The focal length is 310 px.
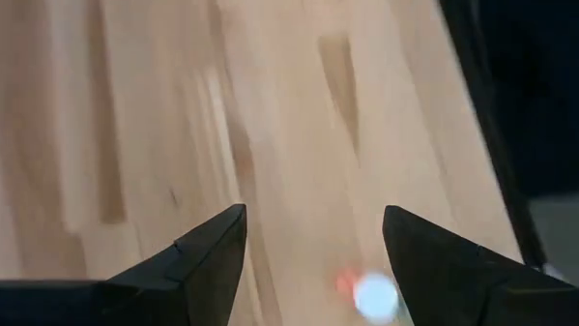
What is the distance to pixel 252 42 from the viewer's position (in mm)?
297

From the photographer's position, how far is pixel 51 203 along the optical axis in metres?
0.247

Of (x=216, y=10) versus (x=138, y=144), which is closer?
(x=138, y=144)

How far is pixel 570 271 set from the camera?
286 millimetres

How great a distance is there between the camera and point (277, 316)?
0.817ft

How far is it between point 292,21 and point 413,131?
6.23 inches

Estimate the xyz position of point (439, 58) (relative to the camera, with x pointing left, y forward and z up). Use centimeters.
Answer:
(-15.4, 31.8, 10.7)

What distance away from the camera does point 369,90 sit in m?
0.301

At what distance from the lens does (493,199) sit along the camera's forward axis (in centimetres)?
29.3

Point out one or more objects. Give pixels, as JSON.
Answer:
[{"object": "small orange bottle", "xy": [365, 293]}]

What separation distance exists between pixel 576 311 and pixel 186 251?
0.068 metres

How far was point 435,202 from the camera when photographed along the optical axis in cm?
28.6

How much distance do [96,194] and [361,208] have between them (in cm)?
22.2

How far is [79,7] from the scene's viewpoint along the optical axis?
11.19 inches

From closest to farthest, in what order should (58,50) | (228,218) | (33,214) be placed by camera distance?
(228,218)
(33,214)
(58,50)

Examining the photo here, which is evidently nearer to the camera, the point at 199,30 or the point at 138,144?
the point at 138,144

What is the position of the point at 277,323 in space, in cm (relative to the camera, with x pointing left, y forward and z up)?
(0.9, 24.8, -12.8)

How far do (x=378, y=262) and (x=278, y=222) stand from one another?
93 millimetres
